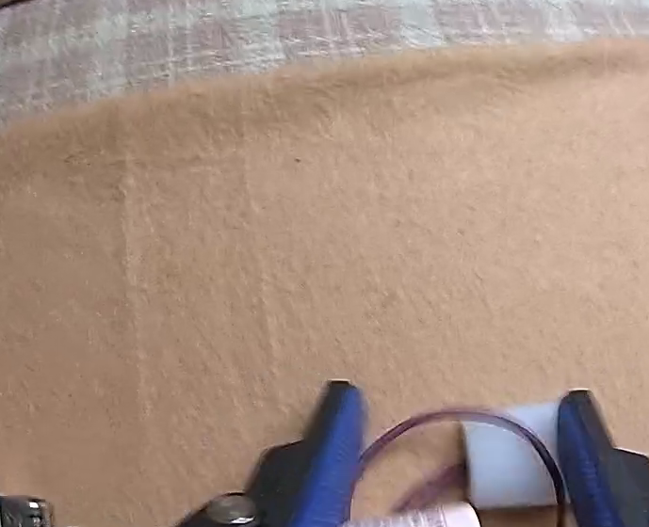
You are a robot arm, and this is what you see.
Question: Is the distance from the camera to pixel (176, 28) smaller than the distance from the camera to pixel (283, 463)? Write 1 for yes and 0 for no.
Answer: 0

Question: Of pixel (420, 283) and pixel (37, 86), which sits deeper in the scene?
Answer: I think pixel (37, 86).

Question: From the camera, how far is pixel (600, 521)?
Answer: 0.072 m or so.

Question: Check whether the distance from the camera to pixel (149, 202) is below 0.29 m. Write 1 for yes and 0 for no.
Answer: 1

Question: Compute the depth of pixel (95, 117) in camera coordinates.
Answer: Estimated at 0.154 m.

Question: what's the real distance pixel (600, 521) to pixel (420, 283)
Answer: My estimate is 0.075 m.

